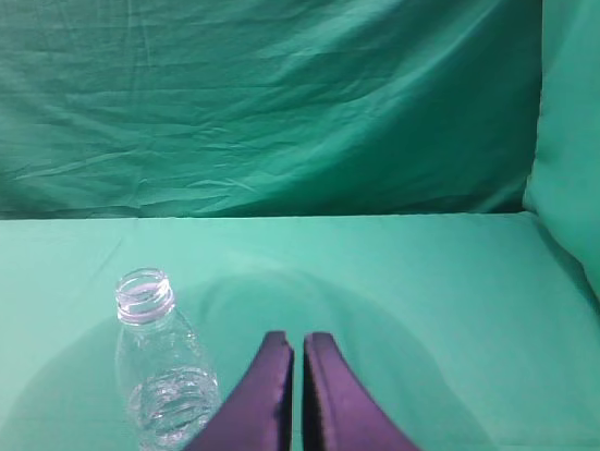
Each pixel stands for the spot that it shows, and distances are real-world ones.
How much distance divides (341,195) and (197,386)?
1.460 ft

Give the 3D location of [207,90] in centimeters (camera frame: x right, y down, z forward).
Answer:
(-12.3, -17.8, 70.5)

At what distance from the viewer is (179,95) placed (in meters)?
0.713

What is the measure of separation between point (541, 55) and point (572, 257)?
0.767 feet

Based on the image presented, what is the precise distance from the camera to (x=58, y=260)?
684mm

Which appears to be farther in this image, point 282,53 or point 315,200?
point 315,200

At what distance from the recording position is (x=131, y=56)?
2.282 ft

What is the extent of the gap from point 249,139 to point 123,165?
0.635ft

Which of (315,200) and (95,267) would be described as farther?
(315,200)

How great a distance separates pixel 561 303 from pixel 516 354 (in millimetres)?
89

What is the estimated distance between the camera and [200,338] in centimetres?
53.7

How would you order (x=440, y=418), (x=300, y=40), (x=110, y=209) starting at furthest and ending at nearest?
(x=110, y=209), (x=300, y=40), (x=440, y=418)

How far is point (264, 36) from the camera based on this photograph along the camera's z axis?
66.2 cm

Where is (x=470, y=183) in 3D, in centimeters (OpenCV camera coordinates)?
(23.0, -5.7, 72.1)

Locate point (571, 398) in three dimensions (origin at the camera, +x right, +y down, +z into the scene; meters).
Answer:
(0.215, 0.137, 0.433)

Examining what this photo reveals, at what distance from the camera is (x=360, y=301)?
22.09 inches

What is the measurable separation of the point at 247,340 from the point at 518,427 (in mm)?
248

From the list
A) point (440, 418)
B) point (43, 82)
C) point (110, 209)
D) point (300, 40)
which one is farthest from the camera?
point (110, 209)

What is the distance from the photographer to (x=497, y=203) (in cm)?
72.7

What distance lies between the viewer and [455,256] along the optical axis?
2.012 feet

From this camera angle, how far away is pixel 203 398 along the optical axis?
0.353 meters

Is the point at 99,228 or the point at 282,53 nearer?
the point at 282,53

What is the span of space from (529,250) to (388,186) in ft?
0.672
